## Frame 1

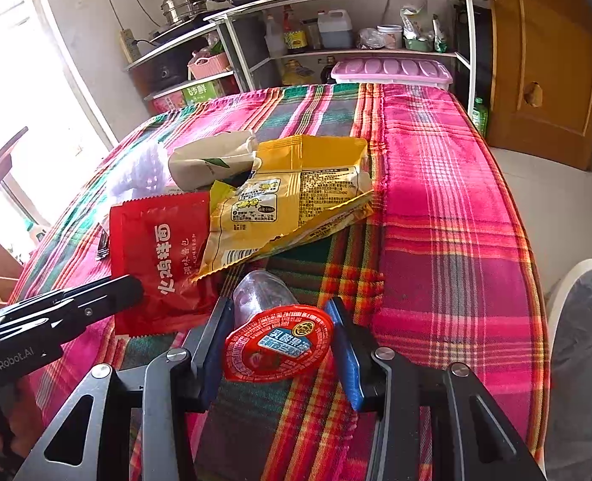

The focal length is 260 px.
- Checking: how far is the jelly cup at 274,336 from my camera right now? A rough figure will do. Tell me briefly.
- Around 90mm.
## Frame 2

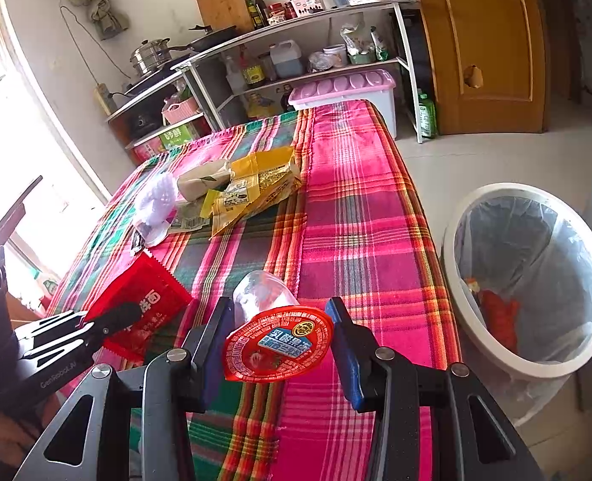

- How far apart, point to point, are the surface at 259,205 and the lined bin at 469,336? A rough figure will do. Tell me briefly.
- Roughly 245mm in a straight line.
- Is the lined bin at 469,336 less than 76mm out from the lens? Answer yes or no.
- No.
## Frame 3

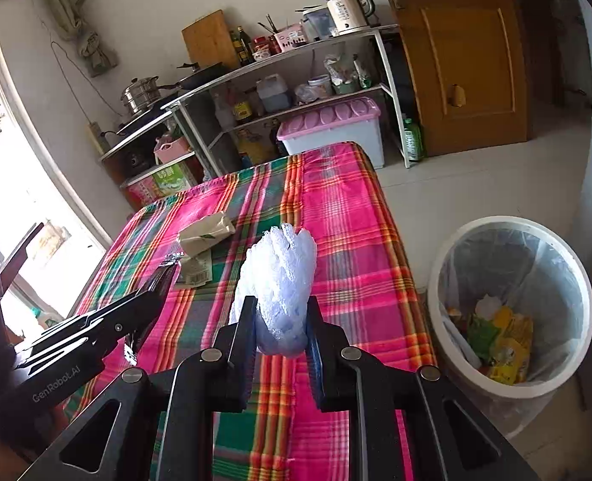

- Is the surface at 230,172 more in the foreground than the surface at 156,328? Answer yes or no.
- No.
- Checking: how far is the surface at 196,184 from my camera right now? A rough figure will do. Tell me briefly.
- 1557mm, roughly.
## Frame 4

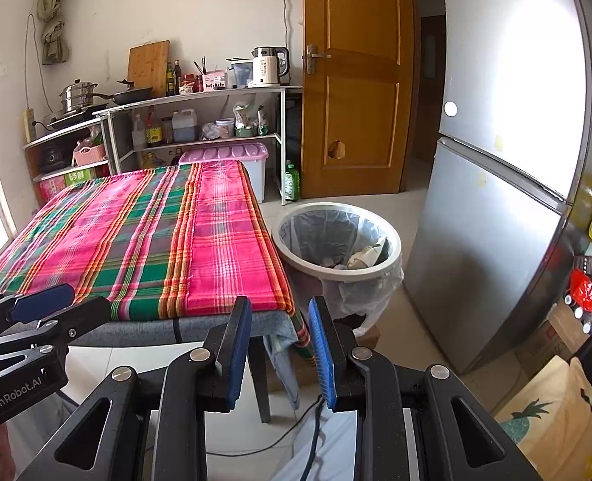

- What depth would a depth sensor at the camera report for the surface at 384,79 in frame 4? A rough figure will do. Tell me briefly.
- Around 1375mm.
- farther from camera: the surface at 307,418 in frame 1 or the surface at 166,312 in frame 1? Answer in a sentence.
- The surface at 166,312 in frame 1 is deeper.
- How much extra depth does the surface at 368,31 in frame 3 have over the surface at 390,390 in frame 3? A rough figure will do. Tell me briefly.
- 754mm farther.
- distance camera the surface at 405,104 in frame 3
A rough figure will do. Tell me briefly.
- About 1138mm.
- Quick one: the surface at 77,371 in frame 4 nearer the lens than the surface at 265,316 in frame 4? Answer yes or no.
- No.
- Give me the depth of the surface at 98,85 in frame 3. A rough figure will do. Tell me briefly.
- About 1196mm.
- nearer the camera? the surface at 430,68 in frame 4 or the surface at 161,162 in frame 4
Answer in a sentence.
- The surface at 161,162 in frame 4 is closer to the camera.
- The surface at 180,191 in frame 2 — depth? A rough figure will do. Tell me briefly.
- Around 328mm.
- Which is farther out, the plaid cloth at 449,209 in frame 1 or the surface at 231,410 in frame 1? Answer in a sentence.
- The plaid cloth at 449,209 in frame 1 is deeper.
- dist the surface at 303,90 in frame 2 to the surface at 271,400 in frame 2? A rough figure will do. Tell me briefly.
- Best guess: 1394mm.
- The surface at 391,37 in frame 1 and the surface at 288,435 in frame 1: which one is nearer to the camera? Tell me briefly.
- Looks like the surface at 288,435 in frame 1.
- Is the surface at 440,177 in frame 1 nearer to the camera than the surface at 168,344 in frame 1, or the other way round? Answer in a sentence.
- The surface at 168,344 in frame 1 is closer to the camera.
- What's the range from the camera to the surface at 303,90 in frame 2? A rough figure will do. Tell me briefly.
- Depth: 1218mm.
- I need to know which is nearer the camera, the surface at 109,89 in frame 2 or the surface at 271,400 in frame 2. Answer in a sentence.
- It looks like the surface at 271,400 in frame 2 is nearer.
